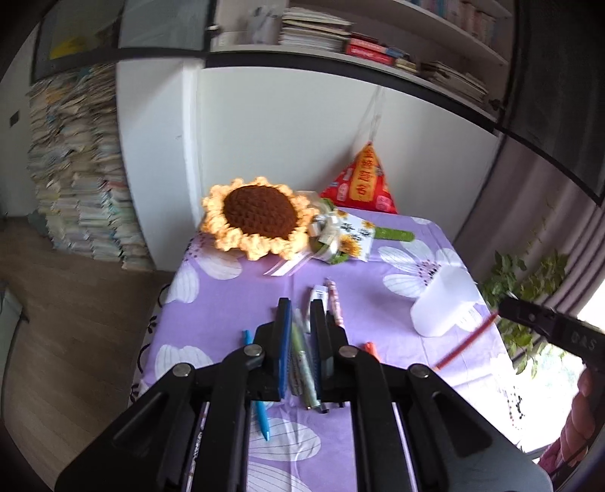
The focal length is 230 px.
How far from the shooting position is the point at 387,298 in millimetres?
355

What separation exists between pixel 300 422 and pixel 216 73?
0.74 meters

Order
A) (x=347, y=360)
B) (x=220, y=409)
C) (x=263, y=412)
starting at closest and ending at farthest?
(x=220, y=409)
(x=347, y=360)
(x=263, y=412)

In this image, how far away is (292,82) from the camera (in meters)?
0.50

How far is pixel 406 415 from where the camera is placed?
57 millimetres

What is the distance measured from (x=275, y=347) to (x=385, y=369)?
0.140 feet

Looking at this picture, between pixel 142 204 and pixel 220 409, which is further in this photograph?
pixel 142 204

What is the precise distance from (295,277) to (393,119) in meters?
0.55

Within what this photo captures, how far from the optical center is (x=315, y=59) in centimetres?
47.1

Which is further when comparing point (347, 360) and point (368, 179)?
point (368, 179)

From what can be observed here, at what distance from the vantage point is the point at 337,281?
0.37m

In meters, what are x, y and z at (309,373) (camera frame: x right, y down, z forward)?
(0.006, 0.147, 0.242)

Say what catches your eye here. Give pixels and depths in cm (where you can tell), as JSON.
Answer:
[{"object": "red pen", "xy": [467, 343], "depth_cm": 15.9}, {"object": "white cup", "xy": [442, 308], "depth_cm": 26.4}, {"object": "blue pen", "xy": [262, 419], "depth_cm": 19.4}, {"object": "orange marker", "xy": [371, 347]}]

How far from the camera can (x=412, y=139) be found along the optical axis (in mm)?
615

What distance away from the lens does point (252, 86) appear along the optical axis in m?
0.50

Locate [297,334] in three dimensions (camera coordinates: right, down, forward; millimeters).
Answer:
(-9, 111, 281)

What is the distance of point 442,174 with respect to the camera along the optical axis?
0.70 metres

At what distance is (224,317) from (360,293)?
0.687 feet
